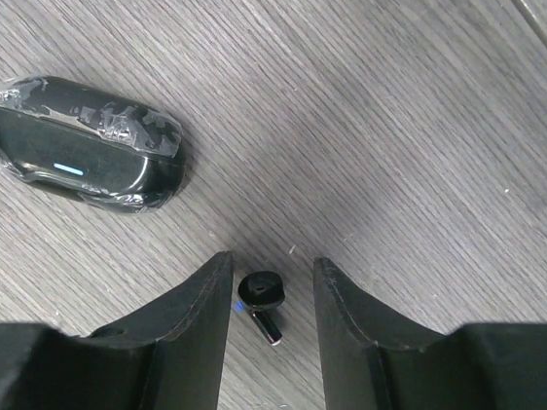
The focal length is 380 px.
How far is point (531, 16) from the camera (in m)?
0.132
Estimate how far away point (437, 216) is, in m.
0.146
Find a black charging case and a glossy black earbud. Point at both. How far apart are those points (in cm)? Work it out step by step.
Black charging case: at (80, 142), depth: about 12.0 cm
Glossy black earbud: at (260, 290), depth: about 14.2 cm
Offset in the image plane: about 7.6 cm
Depth offset = 14.2 - 12.0 = 2.2 cm
Total distance = sqrt(offset in the image plane^2 + depth offset^2) = sqrt(7.6^2 + 2.2^2) = 7.9 cm
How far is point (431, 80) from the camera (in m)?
0.137
